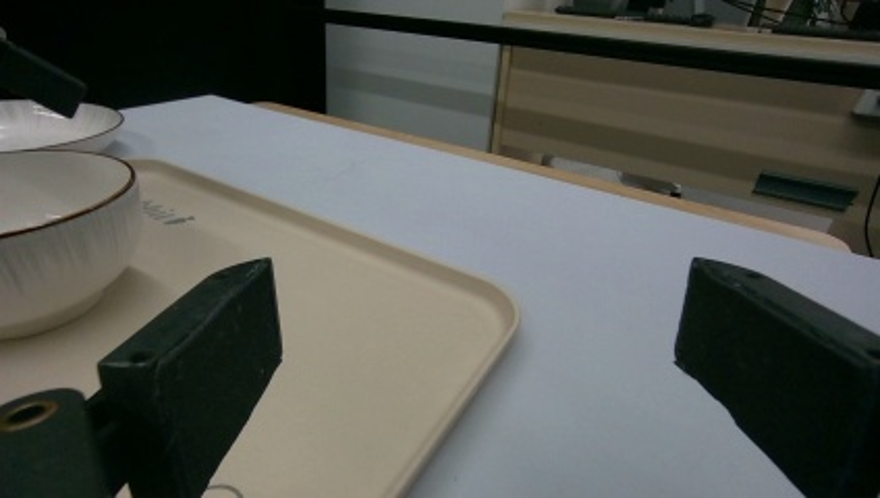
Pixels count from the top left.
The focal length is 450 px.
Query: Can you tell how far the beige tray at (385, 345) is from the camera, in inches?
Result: about 8.8 in
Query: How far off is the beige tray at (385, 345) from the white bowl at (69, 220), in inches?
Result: about 5.8 in
